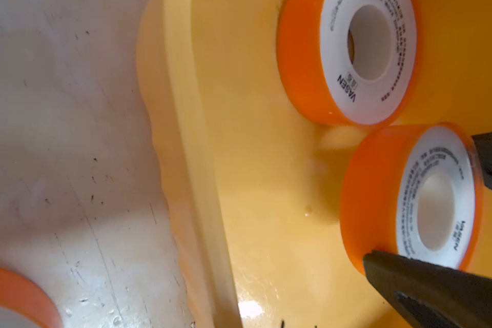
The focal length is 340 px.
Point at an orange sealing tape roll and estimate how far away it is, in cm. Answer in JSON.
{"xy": [414, 189], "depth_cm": 13.5}
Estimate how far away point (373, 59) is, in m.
0.159
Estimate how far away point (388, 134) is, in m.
0.147
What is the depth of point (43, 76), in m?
0.110
